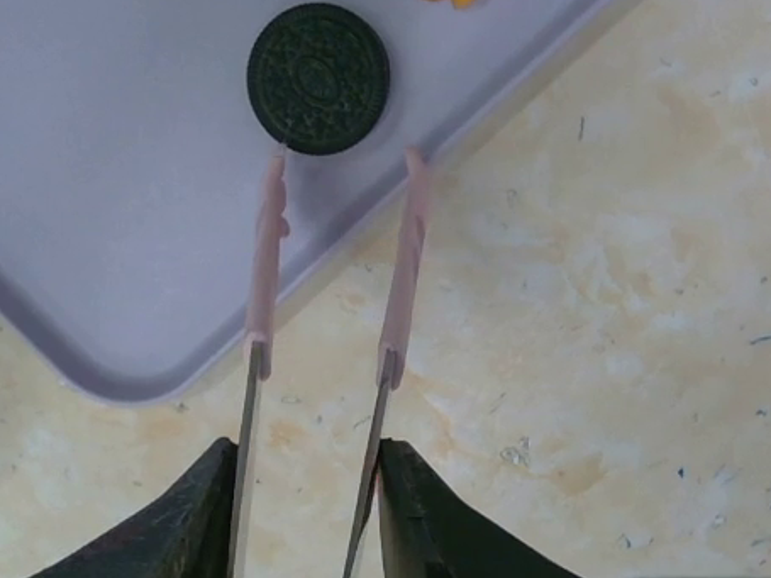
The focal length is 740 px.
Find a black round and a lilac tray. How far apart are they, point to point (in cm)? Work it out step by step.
Black round: pixel (317, 68), depth ~ 23.1 cm
Lilac tray: pixel (14, 72), depth ~ 25.0 cm
Offset across the image ~ 10.5 cm
Depth offset = 25.0 - 23.1 = 1.9 cm
Total distance = sqrt(offset across the image**2 + depth offset**2) = sqrt(10.5**2 + 1.9**2) = 10.7 cm
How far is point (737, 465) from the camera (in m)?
0.273
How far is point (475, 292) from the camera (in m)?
0.262
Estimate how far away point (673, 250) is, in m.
0.253
